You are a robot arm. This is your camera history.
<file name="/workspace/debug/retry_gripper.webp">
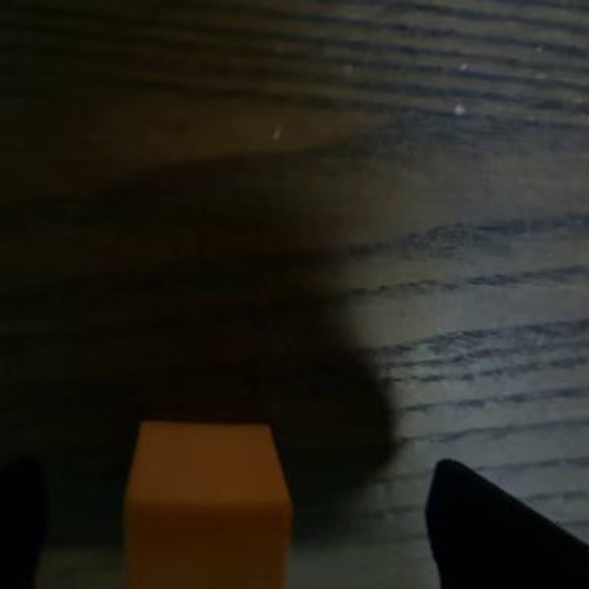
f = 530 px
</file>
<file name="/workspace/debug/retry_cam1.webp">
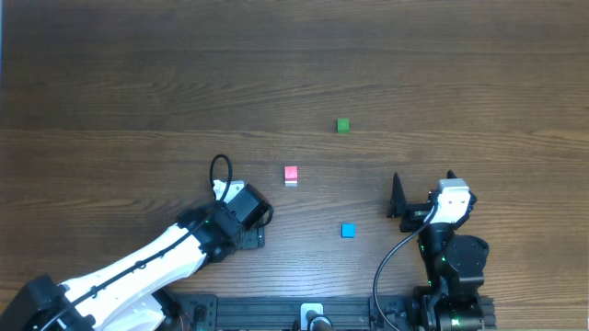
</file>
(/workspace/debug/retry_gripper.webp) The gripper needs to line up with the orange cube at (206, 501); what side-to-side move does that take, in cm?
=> 0.3 cm left.
